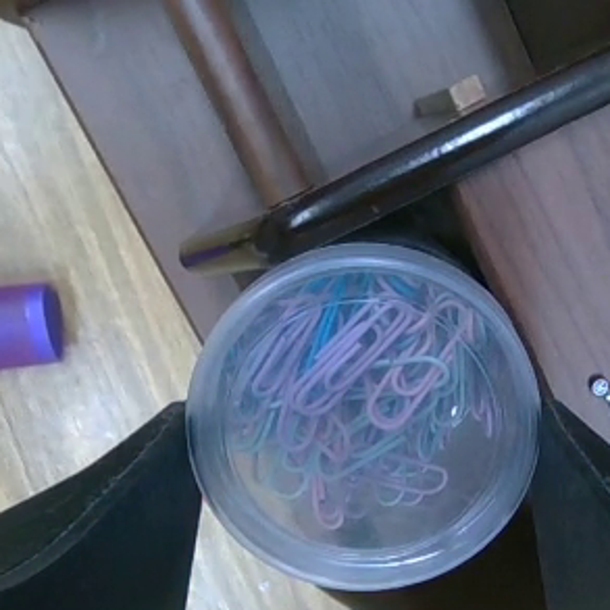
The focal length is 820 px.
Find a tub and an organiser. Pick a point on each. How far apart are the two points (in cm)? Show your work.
Tub: pixel (354, 369), depth ~ 14.0 cm
Organiser: pixel (417, 38), depth ~ 17.3 cm
Difference across the image ~ 6.9 cm
Depth difference = 17.3 - 14.0 = 3.3 cm
Total distance = sqrt(difference across the image**2 + depth difference**2) = sqrt(6.9**2 + 3.3**2) = 7.6 cm
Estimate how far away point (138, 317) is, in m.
0.267
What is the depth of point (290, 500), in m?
0.141
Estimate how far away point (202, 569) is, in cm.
28.7
